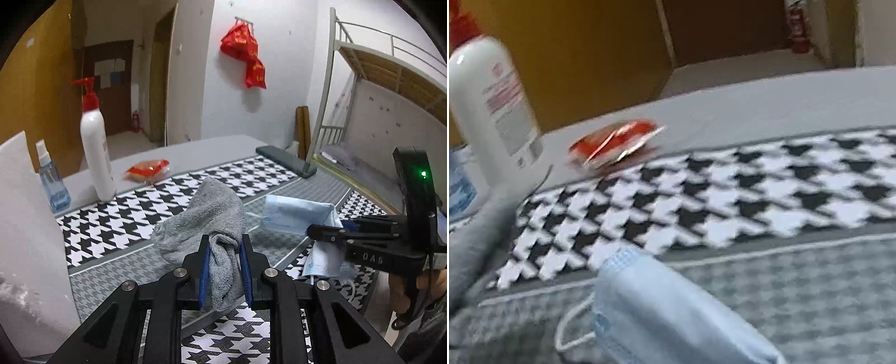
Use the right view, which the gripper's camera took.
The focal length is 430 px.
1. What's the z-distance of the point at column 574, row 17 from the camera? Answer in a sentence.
The distance between the lens and the point at column 574, row 17 is 190.1 centimeters.
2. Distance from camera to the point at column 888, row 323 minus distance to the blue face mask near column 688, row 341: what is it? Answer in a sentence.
From the camera, the point at column 888, row 323 is more distant than the blue face mask near column 688, row 341 by 3.1 centimeters.
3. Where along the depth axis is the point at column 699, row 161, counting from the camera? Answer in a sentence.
In camera coordinates, the point at column 699, row 161 has a depth of 31.7 centimeters.
